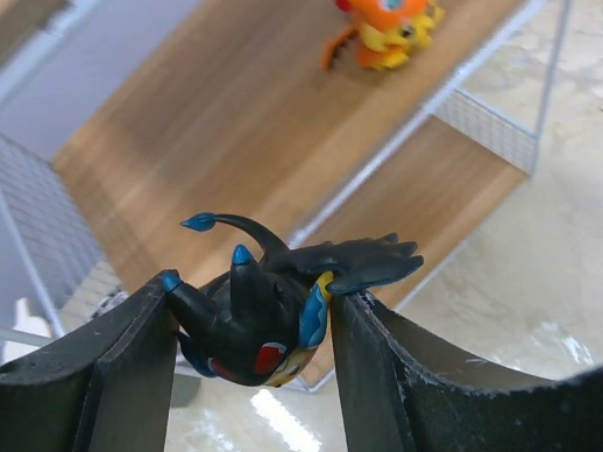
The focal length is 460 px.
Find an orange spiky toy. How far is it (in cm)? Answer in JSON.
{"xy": [394, 12], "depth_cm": 19.8}
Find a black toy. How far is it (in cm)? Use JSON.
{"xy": [254, 324], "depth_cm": 11.4}
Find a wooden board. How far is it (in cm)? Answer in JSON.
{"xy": [231, 122], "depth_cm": 28.2}
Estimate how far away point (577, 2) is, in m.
0.48
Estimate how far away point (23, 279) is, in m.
0.60
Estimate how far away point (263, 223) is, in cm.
24.8
